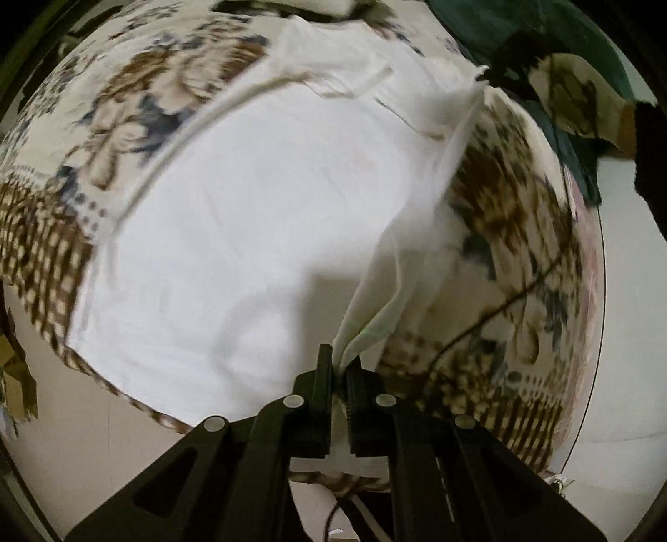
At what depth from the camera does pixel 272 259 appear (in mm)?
184

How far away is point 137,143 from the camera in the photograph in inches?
7.69

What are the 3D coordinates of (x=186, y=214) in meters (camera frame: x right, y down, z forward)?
(-0.120, -0.055, 0.174)

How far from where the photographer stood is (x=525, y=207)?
0.263m

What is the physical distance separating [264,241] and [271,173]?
57mm

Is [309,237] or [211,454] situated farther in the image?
[309,237]

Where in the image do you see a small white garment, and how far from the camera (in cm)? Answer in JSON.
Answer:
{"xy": [259, 217], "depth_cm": 18.5}

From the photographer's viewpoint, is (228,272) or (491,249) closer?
(228,272)

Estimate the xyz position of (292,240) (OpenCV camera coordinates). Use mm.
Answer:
(-34, -32, 188)

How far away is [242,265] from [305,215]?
0.061m

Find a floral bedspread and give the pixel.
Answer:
(125, 109)

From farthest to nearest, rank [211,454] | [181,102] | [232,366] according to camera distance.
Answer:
[181,102] > [232,366] > [211,454]

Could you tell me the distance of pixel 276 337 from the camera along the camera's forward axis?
0.179 metres

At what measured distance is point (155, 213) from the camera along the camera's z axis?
16.8cm

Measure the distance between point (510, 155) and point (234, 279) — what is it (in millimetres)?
392

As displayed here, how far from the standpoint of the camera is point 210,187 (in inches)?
7.03

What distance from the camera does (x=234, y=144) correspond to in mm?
185

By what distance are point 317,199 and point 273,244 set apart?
49 mm

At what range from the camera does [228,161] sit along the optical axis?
18.3 cm
